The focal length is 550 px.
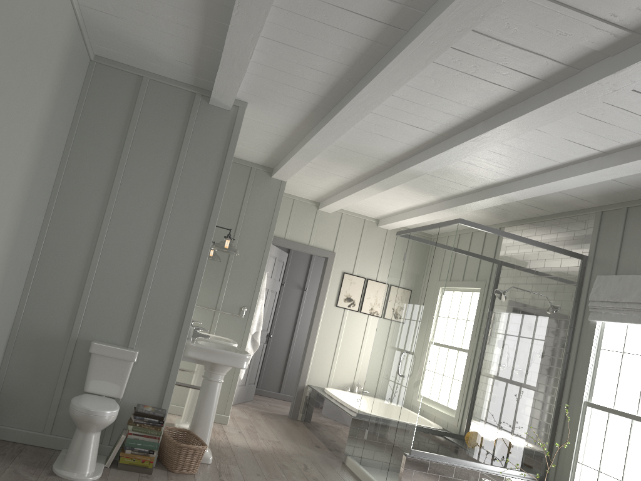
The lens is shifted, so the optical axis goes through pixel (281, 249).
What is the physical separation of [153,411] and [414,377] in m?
2.10

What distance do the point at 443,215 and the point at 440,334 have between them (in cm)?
188

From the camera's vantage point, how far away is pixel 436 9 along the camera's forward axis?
2.43m

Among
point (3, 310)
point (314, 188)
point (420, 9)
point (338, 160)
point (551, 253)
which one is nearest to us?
point (420, 9)

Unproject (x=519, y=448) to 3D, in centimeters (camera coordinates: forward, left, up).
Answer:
(448, -193, -162)

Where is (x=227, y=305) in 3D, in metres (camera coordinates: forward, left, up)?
(5.91, 0.58, -0.60)

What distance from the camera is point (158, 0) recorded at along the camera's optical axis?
3.04 meters

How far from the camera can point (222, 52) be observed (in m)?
3.48

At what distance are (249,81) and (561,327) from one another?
3244 mm

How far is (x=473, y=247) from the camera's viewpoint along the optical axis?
4.50 meters

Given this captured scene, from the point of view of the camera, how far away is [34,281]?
3870 mm

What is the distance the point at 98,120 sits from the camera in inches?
158

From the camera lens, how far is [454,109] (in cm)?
349

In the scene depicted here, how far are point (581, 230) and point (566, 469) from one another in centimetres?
199

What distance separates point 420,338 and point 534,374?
3.18 feet

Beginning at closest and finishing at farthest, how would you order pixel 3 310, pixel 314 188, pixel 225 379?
pixel 3 310
pixel 225 379
pixel 314 188

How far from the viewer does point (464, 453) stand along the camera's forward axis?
4376 mm

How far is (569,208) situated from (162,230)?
356 centimetres

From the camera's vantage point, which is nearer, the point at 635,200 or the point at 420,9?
the point at 420,9

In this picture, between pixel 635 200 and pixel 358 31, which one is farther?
pixel 635 200

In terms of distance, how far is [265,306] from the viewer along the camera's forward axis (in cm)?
742

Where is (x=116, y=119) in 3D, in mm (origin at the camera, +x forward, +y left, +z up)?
(4050, 1212, 946)

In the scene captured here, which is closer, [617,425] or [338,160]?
[617,425]
